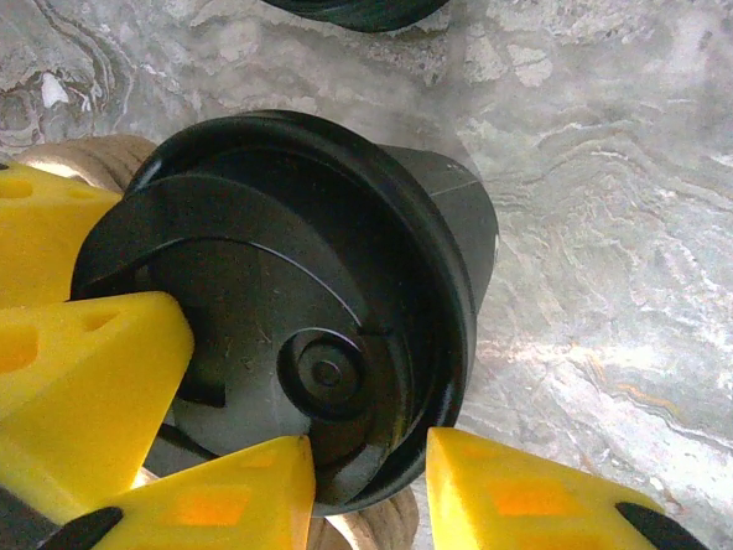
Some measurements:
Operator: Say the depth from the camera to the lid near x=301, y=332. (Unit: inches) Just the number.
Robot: 3.3
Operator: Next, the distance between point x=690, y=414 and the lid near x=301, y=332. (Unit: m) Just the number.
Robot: 0.166
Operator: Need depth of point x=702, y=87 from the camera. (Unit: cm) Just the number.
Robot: 14.8
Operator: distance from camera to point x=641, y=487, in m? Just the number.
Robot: 0.193
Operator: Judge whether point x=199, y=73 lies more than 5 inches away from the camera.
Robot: yep
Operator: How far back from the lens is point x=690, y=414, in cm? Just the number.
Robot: 17.7
